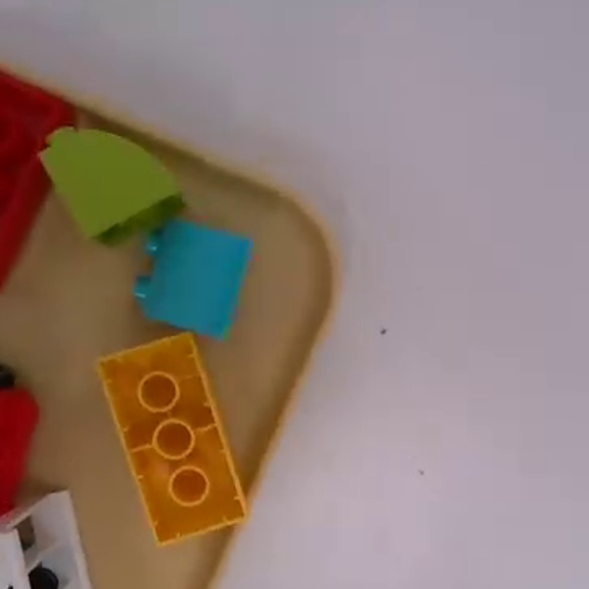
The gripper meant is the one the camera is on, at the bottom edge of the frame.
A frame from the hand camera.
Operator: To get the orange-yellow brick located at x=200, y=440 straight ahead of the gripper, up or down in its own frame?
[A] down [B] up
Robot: [A] down
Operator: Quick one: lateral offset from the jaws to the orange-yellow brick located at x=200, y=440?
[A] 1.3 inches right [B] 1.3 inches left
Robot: [B] 1.3 inches left
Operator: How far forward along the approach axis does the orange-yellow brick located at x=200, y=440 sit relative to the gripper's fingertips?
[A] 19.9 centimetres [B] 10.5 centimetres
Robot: [B] 10.5 centimetres
